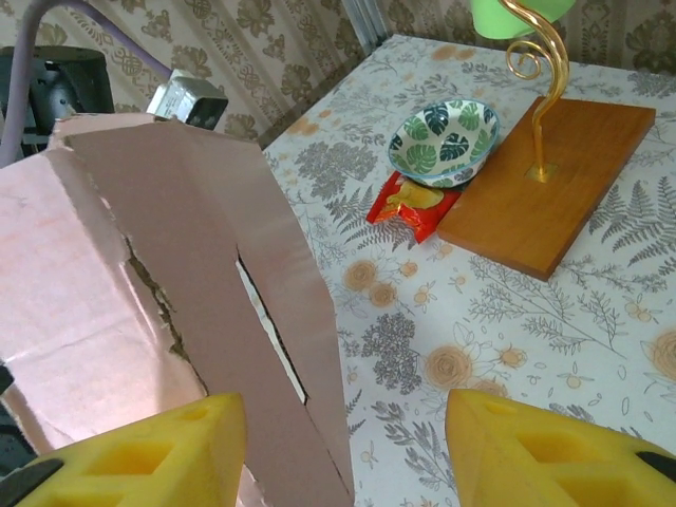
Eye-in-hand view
Lateral shift needed to align the end effector with the paper box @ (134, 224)? Left: 5.2 cm
Which vertical adjustment, up or down in the camera picture, aims the jaws straight at the paper box? Up
How deep is the paper box relative to the fingertips, in the gripper's pointing direction? Approximately 2.5 cm
